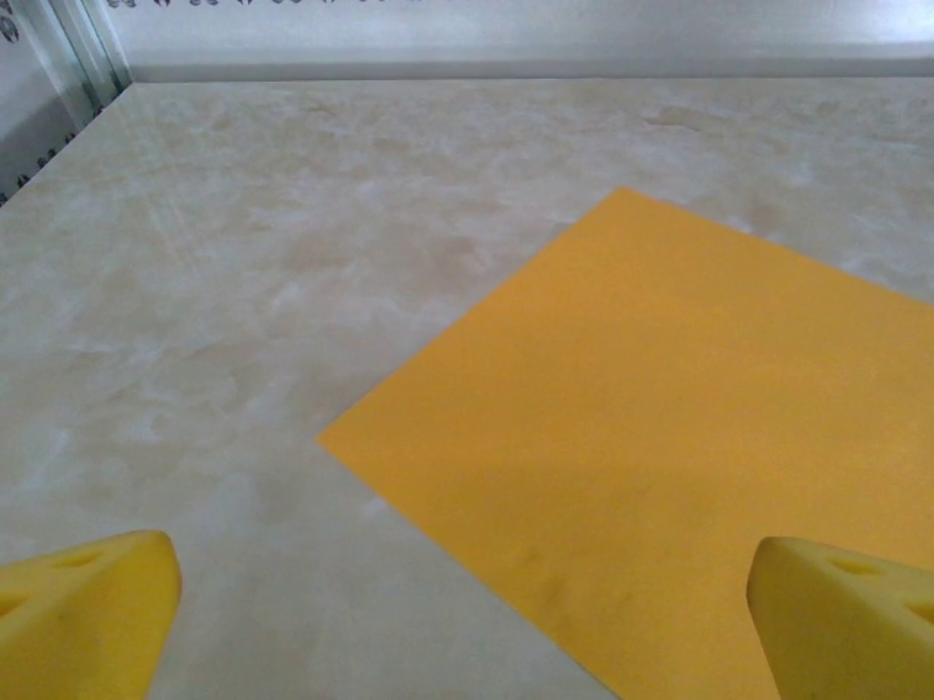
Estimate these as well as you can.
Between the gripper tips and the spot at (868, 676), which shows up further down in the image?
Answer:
the spot at (868, 676)
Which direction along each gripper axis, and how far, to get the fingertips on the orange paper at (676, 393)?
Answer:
right: 7.5 cm, down: 2.8 cm and forward: 10.5 cm
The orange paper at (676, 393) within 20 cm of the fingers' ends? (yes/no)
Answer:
yes
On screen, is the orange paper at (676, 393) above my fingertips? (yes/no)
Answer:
yes
